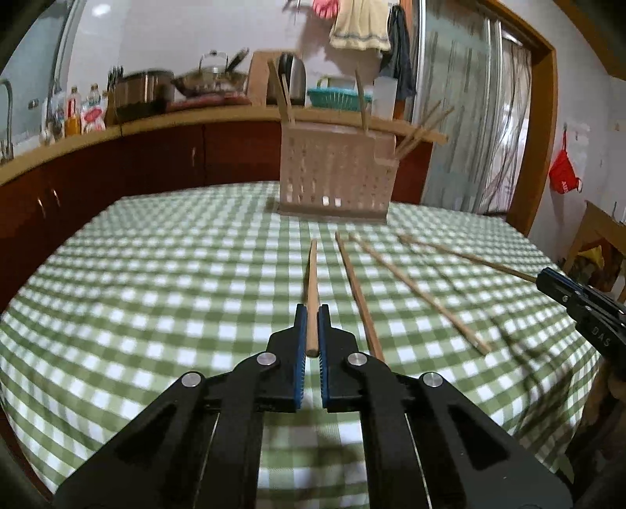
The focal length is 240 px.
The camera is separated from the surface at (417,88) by 107.0 cm.
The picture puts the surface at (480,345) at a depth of 17.6 cm.
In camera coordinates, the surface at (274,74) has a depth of 26.0 cm.
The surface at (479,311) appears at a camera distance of 21.7 cm.
